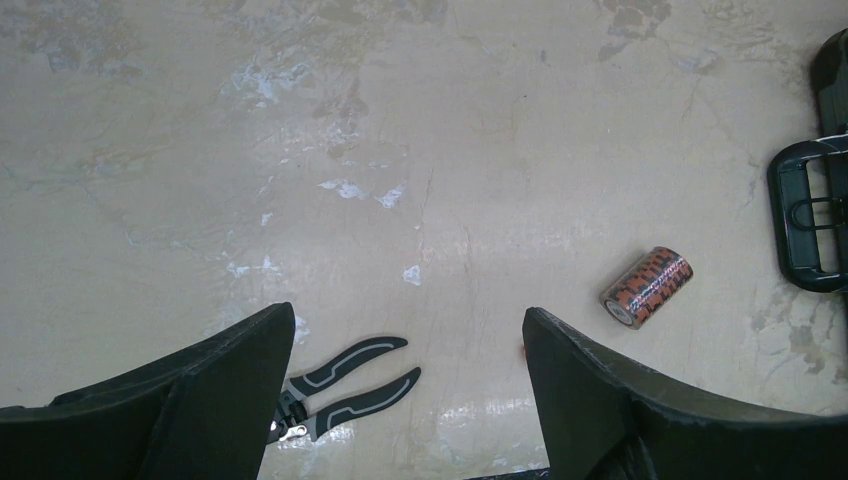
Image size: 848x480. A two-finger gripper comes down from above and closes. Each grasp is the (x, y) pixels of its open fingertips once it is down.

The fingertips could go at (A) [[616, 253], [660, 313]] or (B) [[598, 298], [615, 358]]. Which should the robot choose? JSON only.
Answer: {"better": "A", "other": "finger_hits_object"}

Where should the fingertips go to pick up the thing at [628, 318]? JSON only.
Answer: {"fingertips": [[615, 249], [657, 321]]}

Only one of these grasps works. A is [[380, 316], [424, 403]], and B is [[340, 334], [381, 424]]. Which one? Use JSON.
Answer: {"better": "B", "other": "off_balance"}

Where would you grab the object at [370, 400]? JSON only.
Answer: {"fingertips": [[325, 352], [366, 426]]}

